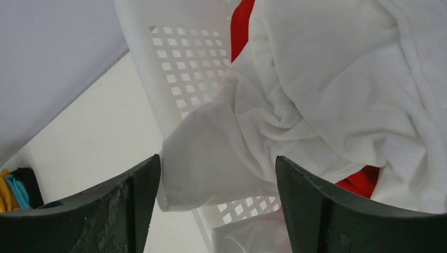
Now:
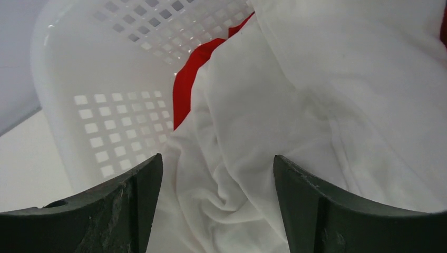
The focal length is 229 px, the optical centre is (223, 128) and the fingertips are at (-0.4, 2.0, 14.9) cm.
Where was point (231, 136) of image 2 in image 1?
[288, 57]
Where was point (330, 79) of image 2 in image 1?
out of view
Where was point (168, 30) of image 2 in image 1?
out of view
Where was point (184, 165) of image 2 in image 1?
[241, 91]
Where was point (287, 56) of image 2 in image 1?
out of view
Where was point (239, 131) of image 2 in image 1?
[296, 51]
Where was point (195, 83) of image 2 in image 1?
[252, 13]
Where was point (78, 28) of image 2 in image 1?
out of view
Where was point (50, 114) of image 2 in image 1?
[133, 47]
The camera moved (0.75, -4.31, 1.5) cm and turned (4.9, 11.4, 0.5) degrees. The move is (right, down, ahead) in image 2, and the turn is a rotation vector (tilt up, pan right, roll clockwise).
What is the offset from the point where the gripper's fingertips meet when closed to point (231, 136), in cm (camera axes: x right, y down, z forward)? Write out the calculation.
Match in image 1: (288, 57)
Lens distortion: small
Without the rotation = (288, 57) rotated by (-4.9, -11.4, -0.5) degrees = (239, 80)
Disparity in y = 80 - 136 = -56 px
Pixels from centre = 80 - 128 = -48 px
Depth = (focal length * move down - pixels from centre * move ahead) / disparity = (229 * (-4.31) - (-48) * 1.5) / (-56) = (-986.99 - (-72)) / (-56) = -914.99 / (-56) = 16.3 cm
Right of the camera = (x - centre x) * depth / focal length = (231 - 223) * 16.3 / 229 = 0.6 cm
Down from the camera = (y - centre y) * depth / focal length = (136 - 128) * 16.3 / 229 = 0.6 cm
Offset = (right, down, depth) - fingertips = (0.6, 0.6, 16.3) - (-0.4, 2.0, 14.9) = (1.0, -1.4, 1.4) cm
Would closing now pinch that exact spot? no
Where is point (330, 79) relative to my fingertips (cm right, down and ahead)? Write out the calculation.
Match in image 1: out of view, so can't triangulate
Depth ≈ 13.4 cm
Right of the camera = (x - centre x) * depth / focal length = (330 - 223) * 13.4 / 229 = 6.3 cm
Down from the camera = (y - centre y) * depth / focal length = (79 - 128) * 13.4 / 229 = -2.9 cm
Offset = (right, down, depth) - fingertips = (6.3, -2.9, 13.4) - (-0.4, 2.0, 14.9) = (6.7, -4.9, -1.5) cm
Would closing now pinch that exact spot? no
